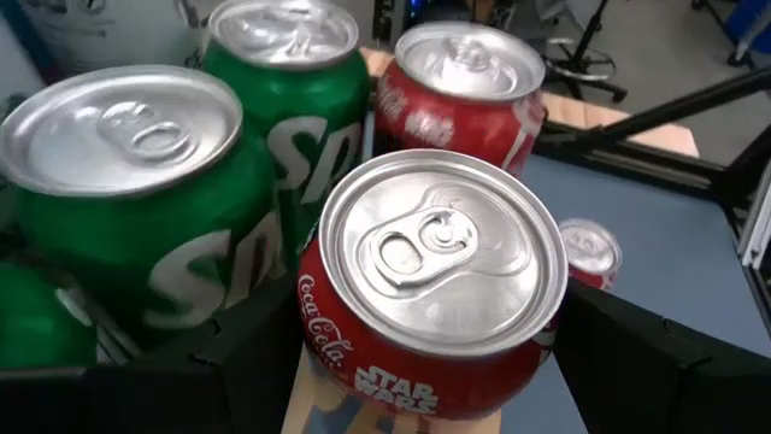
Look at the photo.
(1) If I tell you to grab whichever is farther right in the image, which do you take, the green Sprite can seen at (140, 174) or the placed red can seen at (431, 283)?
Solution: the placed red can
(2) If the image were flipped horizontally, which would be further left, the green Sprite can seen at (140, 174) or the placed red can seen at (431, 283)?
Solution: the placed red can
